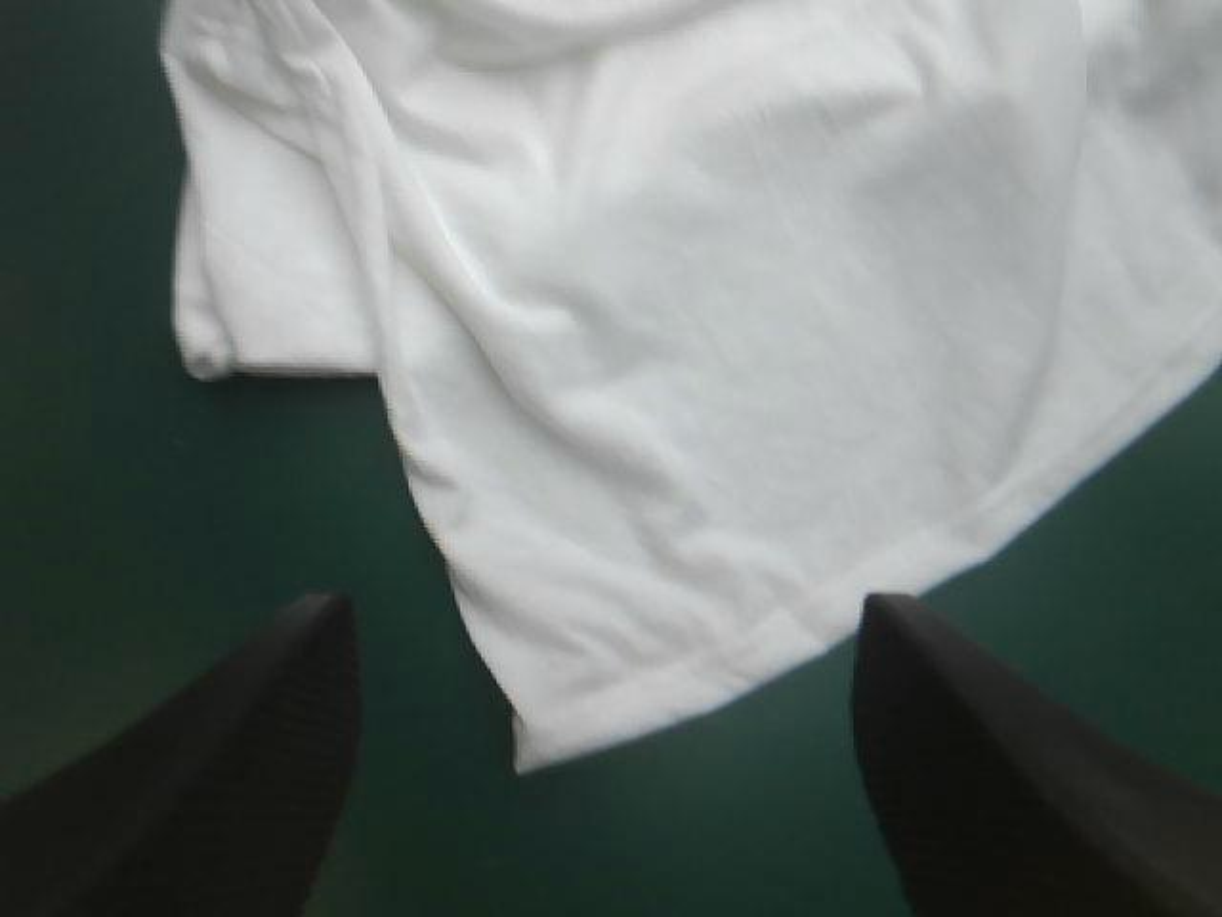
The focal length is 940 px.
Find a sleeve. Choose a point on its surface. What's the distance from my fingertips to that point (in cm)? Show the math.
Where the fingertips would meet: at (615, 659), depth ≈ 12.0 cm
Sleeve: at (270, 300), depth ≈ 32.2 cm
Forward = object depth - fingertip depth = 32.2 - 12.0 = 20.2 cm
Right of the fingertips ≈ -11.5 cm
Down from the fingertips ≈ -6.9 cm
Total distance = √(forward² + right² + down²) = √(20.2² + (-11.5)² + (-6.9)²) = 24.2 cm
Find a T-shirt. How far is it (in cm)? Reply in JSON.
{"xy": [745, 306], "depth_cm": 34.2}
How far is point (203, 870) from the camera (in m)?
0.078
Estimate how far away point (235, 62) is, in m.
0.342
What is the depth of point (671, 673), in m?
0.322
